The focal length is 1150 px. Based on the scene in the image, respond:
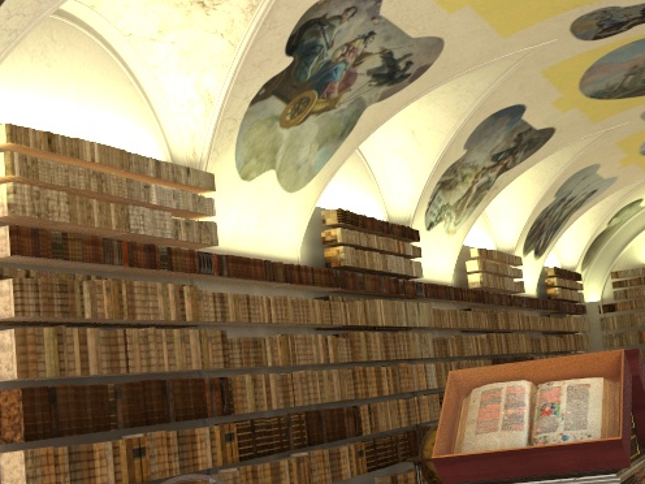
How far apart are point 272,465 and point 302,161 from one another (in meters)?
4.62

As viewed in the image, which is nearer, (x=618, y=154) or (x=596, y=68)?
(x=596, y=68)

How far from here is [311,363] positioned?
53.9ft

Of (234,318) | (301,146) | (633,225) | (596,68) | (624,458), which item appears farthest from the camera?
(633,225)

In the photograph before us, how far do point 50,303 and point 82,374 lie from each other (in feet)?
2.66

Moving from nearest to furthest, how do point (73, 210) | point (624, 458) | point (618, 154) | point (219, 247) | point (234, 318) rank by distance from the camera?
1. point (624, 458)
2. point (73, 210)
3. point (234, 318)
4. point (219, 247)
5. point (618, 154)

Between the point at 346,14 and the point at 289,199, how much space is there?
342cm

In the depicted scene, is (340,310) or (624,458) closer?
(624,458)

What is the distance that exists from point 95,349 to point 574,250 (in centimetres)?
2649

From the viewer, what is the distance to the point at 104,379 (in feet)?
42.8

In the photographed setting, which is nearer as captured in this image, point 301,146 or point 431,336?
point 301,146

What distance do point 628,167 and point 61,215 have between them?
22267 mm

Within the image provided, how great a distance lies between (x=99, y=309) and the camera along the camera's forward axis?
12.0 metres

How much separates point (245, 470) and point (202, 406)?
1.23 m

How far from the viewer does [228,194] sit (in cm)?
1569

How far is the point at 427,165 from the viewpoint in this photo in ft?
70.6

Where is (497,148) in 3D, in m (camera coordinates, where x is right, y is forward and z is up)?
(3.56, 23.26, 1.90)

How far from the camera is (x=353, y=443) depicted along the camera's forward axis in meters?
17.9

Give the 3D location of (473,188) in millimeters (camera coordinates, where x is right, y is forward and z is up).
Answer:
(3183, 24045, 1134)

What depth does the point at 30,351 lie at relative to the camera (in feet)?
35.8

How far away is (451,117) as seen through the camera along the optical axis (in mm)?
20731

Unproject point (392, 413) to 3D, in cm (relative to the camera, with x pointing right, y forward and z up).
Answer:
(115, 1907, -281)

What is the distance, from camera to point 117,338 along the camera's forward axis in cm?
1222
